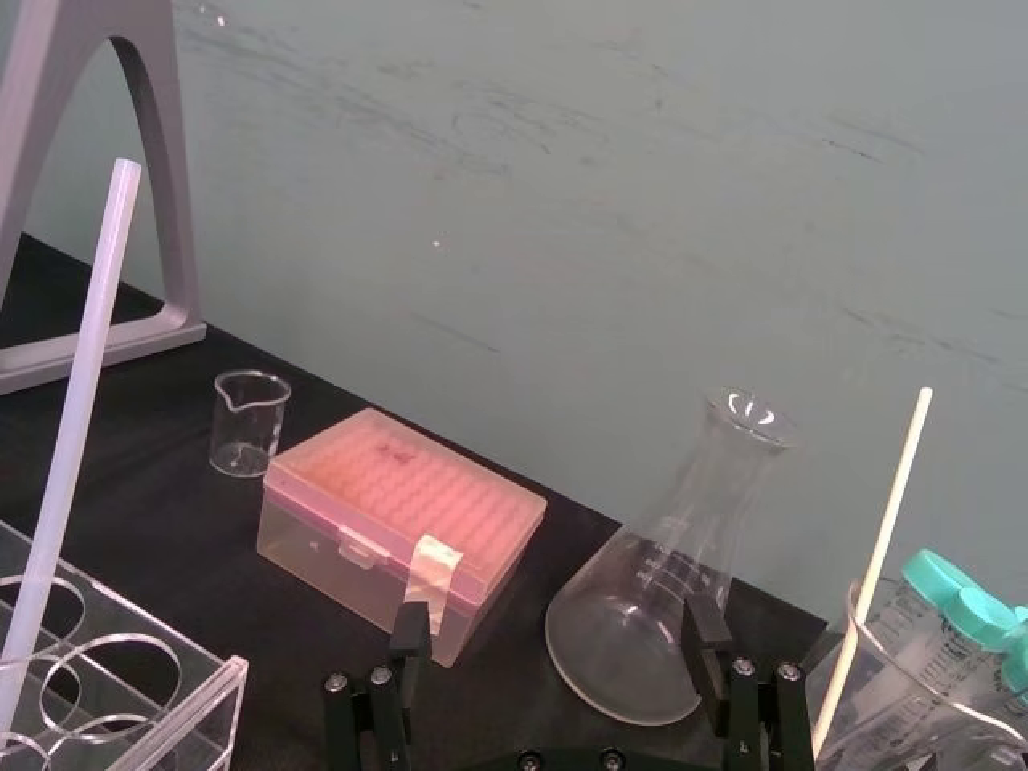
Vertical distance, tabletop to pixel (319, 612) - 0.000 meters.
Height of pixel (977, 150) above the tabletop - 0.312 meters.
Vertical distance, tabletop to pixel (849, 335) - 0.135 meters.
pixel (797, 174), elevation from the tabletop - 0.248 meters.
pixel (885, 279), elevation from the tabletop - 0.193 meters.
